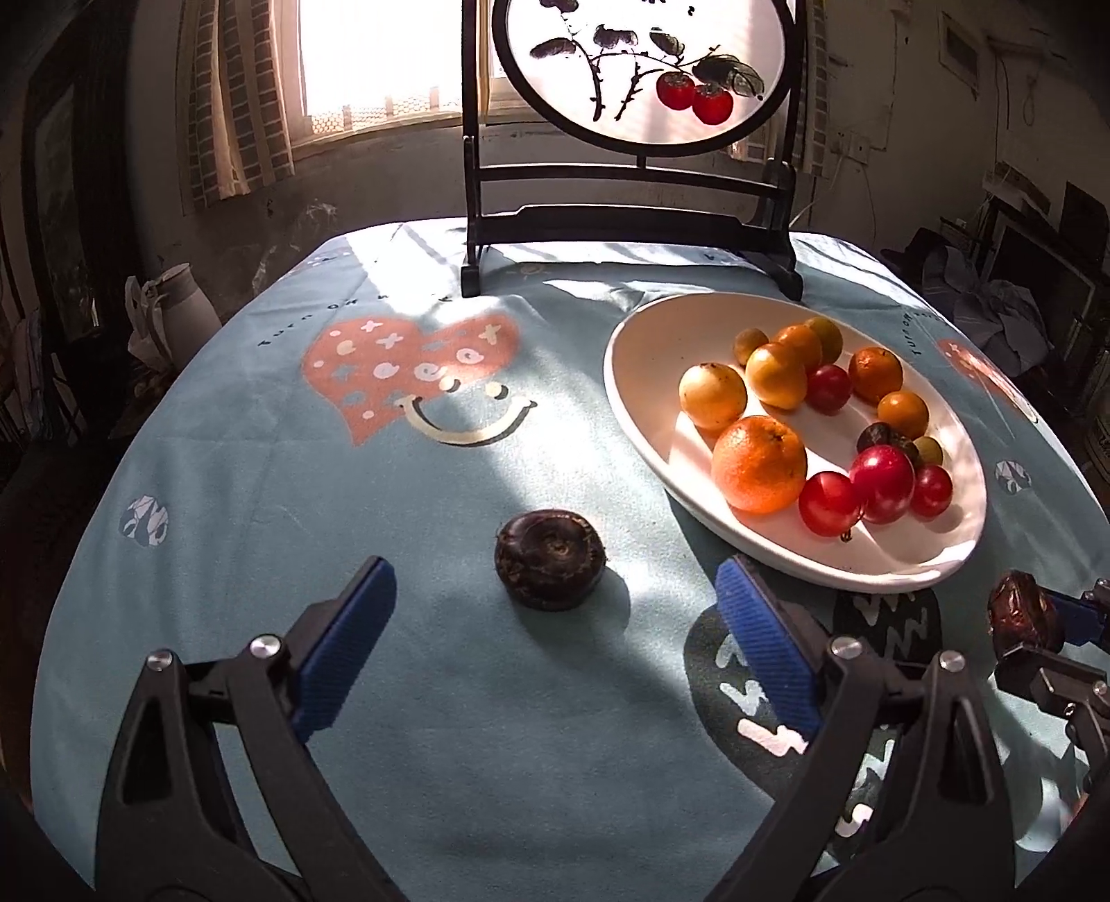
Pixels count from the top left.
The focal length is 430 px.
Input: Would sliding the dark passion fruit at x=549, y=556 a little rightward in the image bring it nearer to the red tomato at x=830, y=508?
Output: yes
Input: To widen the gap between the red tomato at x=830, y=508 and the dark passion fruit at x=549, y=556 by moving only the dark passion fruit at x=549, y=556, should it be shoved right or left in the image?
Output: left
